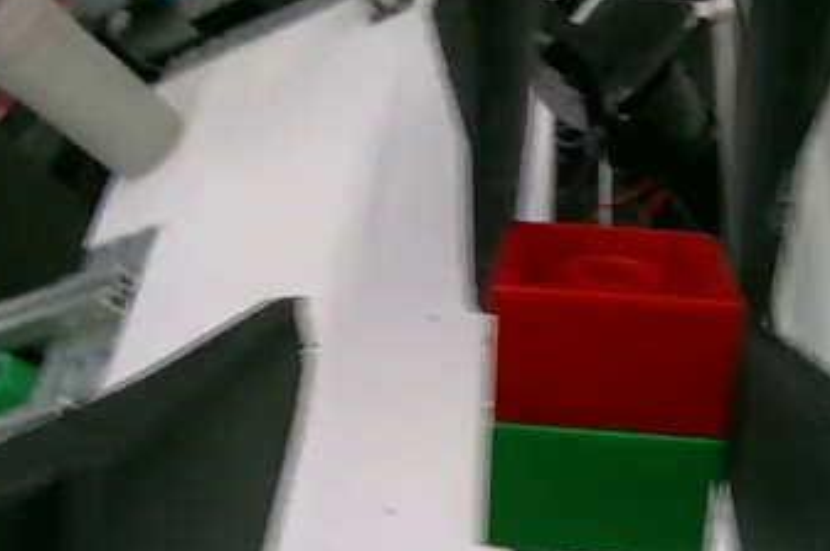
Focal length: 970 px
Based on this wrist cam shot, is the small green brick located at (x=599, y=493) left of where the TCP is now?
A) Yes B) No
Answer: B)
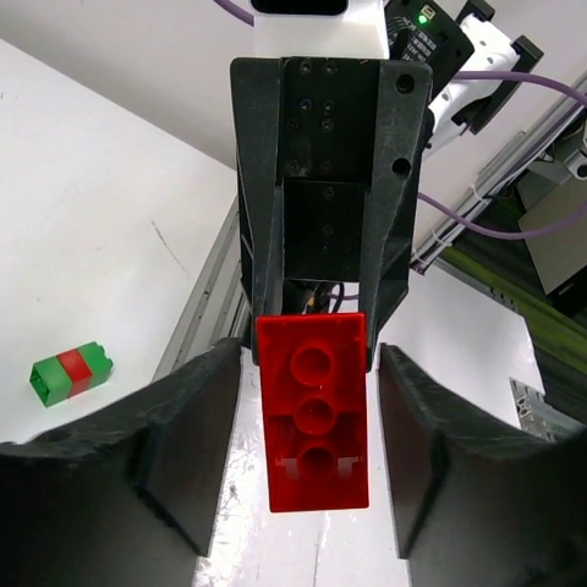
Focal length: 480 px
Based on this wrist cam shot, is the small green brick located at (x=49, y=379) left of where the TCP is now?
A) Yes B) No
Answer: A)
